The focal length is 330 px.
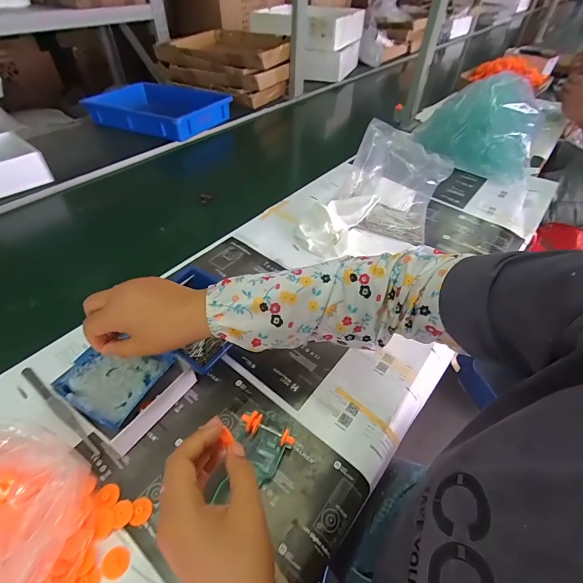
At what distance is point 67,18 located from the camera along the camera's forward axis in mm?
1952

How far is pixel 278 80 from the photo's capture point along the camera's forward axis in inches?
45.21

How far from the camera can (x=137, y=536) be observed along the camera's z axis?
0.303 metres

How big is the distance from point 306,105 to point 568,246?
1.070 m

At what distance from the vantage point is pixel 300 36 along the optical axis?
1.226 metres

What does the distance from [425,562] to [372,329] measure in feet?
0.640

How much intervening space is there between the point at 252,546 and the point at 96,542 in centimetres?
17.5

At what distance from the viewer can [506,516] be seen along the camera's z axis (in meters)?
0.180

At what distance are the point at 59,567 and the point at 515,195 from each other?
0.972 m

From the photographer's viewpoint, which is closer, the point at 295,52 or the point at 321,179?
the point at 321,179

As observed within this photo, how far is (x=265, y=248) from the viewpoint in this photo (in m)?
0.587

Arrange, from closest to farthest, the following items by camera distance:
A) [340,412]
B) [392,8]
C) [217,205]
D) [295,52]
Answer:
1. [340,412]
2. [217,205]
3. [295,52]
4. [392,8]

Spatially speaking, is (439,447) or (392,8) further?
(392,8)

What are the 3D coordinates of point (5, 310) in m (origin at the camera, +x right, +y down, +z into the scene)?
(-0.608, 0.040, 0.706)

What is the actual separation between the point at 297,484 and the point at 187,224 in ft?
2.911

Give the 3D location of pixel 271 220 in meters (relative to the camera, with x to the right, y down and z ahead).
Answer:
(-0.040, -0.138, 0.648)

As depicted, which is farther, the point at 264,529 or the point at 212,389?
the point at 212,389

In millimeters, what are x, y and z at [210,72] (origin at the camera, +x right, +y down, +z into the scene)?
(-271, -731, 1109)

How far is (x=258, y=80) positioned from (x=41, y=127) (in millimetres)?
1320

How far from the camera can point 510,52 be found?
1.329m

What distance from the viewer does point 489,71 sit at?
1.251 m

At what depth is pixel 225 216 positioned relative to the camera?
3.416ft

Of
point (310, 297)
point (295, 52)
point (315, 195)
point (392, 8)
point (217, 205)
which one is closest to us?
point (310, 297)
